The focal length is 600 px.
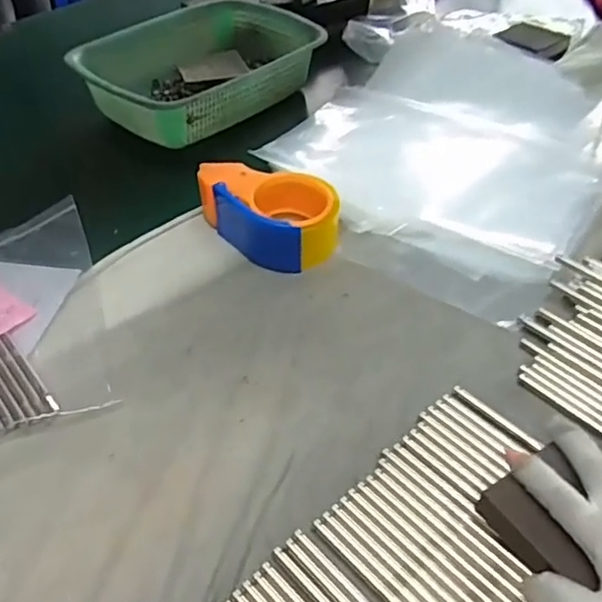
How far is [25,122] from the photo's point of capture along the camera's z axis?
3.659ft

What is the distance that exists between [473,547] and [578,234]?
1.124ft

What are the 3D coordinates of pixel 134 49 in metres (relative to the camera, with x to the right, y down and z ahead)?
(-0.230, -0.346, 0.807)

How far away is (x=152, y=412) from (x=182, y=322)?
99 millimetres

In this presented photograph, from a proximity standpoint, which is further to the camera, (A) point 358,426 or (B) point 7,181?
(B) point 7,181

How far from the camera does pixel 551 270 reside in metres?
0.55

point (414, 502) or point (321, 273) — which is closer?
point (414, 502)

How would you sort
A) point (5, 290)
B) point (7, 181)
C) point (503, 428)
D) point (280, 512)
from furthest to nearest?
point (7, 181), point (5, 290), point (503, 428), point (280, 512)

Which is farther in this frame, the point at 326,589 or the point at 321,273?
the point at 321,273

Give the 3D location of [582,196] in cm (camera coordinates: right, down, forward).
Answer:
(28.8, -10.7, 63.2)

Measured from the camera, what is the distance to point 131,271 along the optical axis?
56.3 centimetres

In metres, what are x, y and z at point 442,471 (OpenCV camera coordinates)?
(0.096, 0.116, 0.415)

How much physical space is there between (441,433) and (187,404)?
19.1 centimetres

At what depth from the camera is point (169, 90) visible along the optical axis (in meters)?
0.82

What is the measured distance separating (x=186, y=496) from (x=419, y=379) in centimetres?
19.6

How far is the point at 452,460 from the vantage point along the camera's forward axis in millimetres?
421

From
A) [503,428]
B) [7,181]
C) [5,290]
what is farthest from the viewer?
[7,181]

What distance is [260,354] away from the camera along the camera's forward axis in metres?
0.49

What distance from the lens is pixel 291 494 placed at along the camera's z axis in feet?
1.33

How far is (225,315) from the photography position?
535 mm

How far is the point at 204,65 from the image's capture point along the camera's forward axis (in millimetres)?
840

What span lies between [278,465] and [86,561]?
0.14 meters

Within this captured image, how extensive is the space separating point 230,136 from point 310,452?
54.2cm
